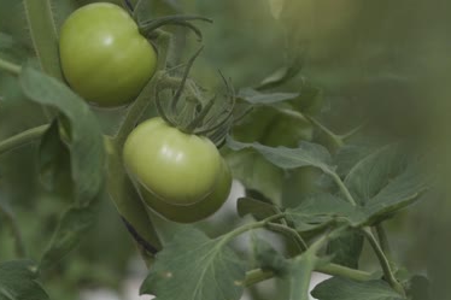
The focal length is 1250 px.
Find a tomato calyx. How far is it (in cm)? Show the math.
Location: (197, 106)
Edges: (157, 84), (230, 124)
Size in the image = sqrt((230 - 157)^2 + (124 - 84)^2) = 83 px
Physical size: about 5.7 cm
Distance = focal length * physical size / size in the image = 1250 * 5.7 / 83 = 85.8 cm
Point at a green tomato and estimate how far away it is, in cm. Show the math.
Location: (171, 162)
Edges: (127, 140), (216, 183)
Size in the image = sqrt((216 - 127)^2 + (183 - 140)^2) = 99 px
Physical size: about 6.5 cm
Distance = focal length * physical size / size in the image = 1250 * 6.5 / 99 = 82.1 cm
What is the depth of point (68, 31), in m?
0.796
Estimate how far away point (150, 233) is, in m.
0.905
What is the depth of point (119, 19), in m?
0.809
